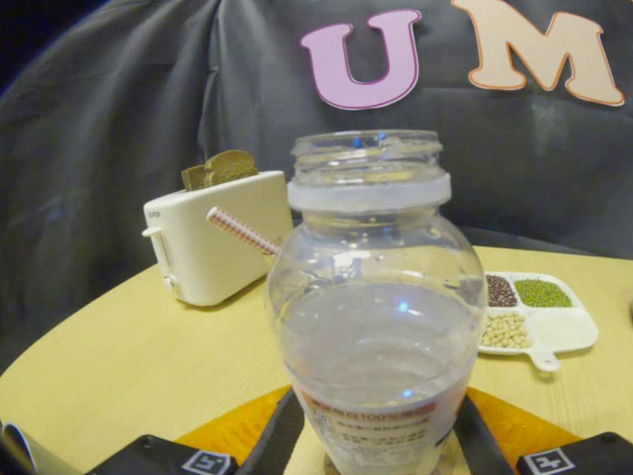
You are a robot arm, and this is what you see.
Point x=213, y=162 lies at roughly 0.430 m from the camera.
For point x=570, y=445 versus point x=517, y=147, closer to the camera is point x=570, y=445.
Of point x=162, y=321 and point x=212, y=429, the more distant from the viewpoint is point x=162, y=321.
distance from point x=162, y=321 to point x=212, y=429 is roughly 0.326 m
